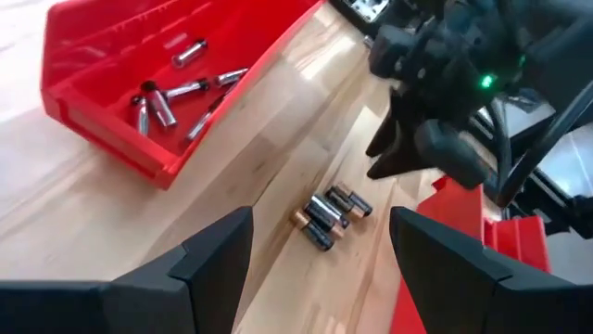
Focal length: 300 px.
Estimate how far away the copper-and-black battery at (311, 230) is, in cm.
28.8
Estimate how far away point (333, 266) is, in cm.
29.4
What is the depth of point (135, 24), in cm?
22.4
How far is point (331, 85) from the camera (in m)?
0.449
